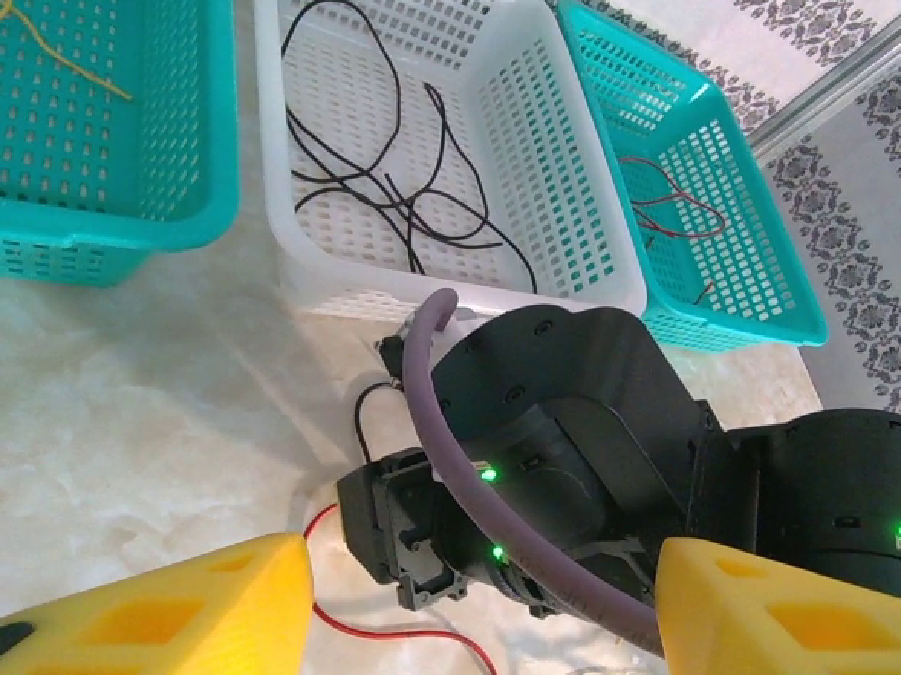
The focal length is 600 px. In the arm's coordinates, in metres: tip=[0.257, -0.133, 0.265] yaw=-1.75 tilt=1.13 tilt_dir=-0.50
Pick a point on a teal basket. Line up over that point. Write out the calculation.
Teal basket: pixel (110, 179)
Where the gripper would land: (167, 674)
Offset right in the picture ≈ -0.101 m
Offset up in the picture ≈ 0.249 m
Picture right, in the arm's axes = (cos(yaw), sin(yaw)) = (cos(-1.75), sin(-1.75)) = (-0.178, -0.984)
Picture up, in the arm's axes = (-sin(yaw), cos(yaw)) = (0.984, -0.178)
Move = offset right × picture right + offset up × picture up = -0.101 × (-0.178, -0.984) + 0.249 × (0.984, -0.178) = (0.263, 0.055) m
Target = tip + move = (0.257, -0.133) + (0.263, 0.055) = (0.520, -0.078) m
Length of the move = √(0.263² + 0.055²) = 0.269 m
Lined up before moving (within 0.02 m)? 0.269 ≥ 0.02, so no
